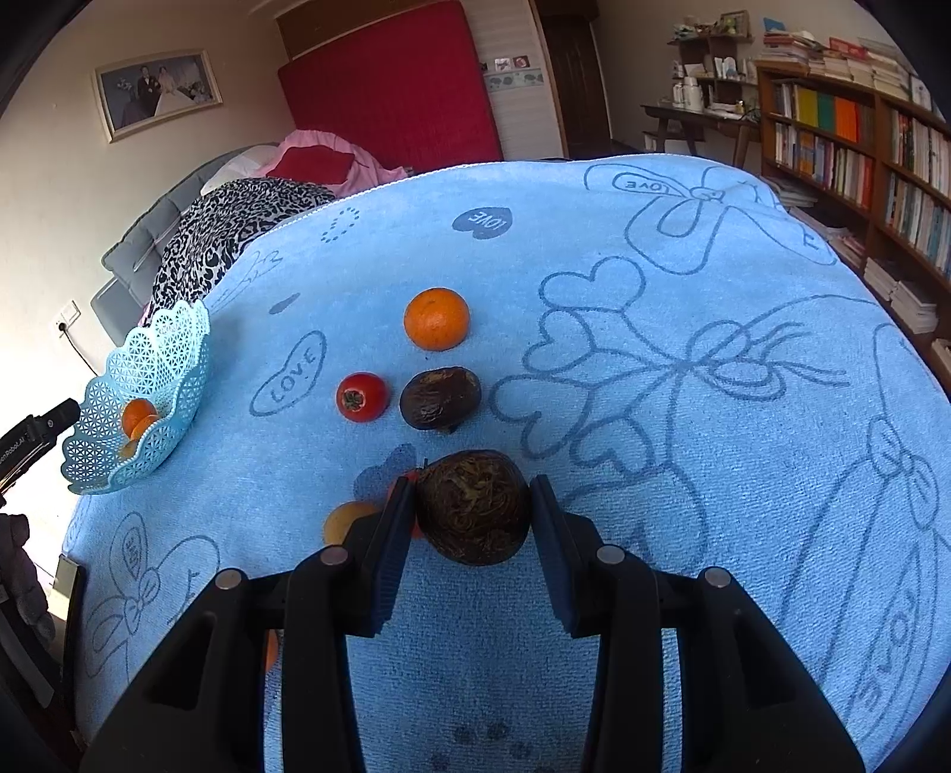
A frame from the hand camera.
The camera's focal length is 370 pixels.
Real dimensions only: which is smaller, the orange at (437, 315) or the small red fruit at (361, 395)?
The small red fruit.
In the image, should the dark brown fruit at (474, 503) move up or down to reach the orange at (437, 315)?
Up.
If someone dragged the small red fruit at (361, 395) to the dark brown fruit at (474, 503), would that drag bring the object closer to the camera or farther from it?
Closer.
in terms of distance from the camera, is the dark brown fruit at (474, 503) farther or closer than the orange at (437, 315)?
Closer.
